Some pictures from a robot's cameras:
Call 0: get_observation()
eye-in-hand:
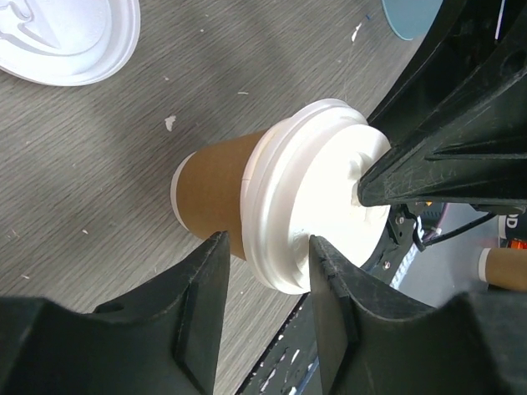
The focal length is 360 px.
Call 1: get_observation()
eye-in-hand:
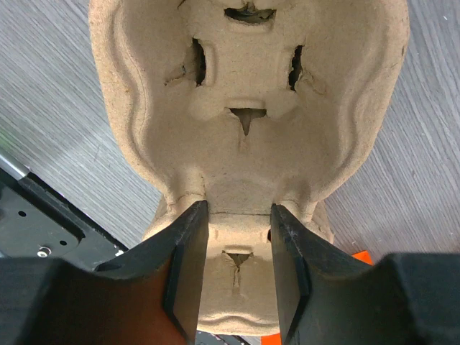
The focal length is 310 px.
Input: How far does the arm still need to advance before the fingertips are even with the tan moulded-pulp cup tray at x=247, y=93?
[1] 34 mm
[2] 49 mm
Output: [2]
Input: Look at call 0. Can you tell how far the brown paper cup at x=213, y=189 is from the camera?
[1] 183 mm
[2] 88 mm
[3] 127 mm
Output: [1]
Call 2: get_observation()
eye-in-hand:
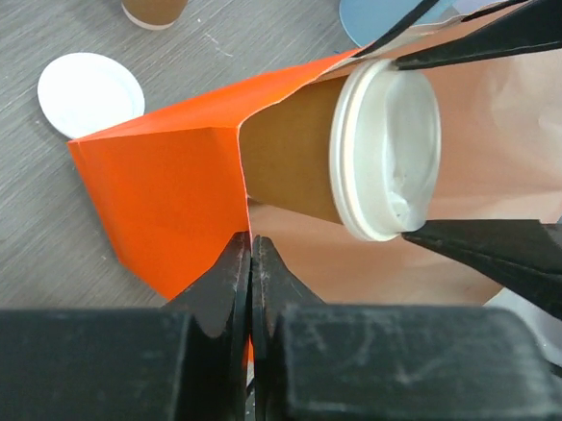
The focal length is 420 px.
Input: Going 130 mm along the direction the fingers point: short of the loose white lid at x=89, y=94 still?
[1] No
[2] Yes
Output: [2]
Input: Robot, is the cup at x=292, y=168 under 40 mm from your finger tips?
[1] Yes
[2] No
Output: [2]
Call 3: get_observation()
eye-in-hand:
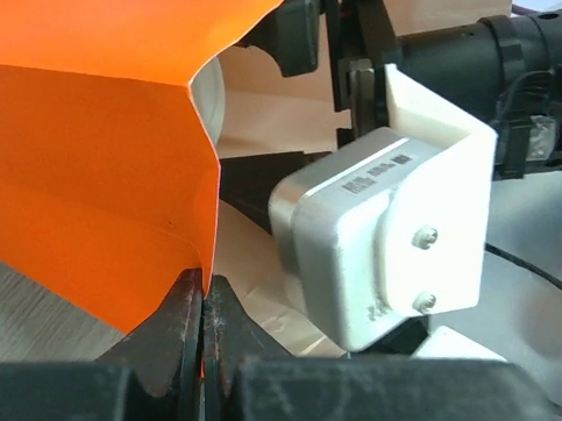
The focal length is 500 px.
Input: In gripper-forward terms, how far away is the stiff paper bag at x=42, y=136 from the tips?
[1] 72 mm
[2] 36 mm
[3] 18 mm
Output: [2]
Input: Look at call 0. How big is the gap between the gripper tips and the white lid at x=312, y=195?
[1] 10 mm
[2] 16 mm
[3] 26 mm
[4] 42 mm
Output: [3]
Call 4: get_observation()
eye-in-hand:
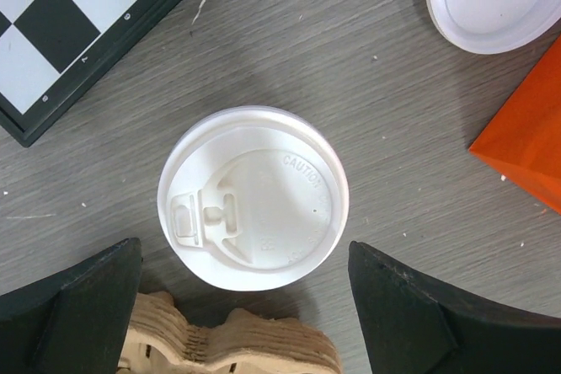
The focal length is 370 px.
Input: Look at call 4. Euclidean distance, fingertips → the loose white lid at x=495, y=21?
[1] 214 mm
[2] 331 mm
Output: [1]
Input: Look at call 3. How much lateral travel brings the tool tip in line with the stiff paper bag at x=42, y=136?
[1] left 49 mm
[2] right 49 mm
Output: [1]
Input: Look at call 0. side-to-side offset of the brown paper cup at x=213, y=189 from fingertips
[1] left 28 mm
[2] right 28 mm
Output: [1]
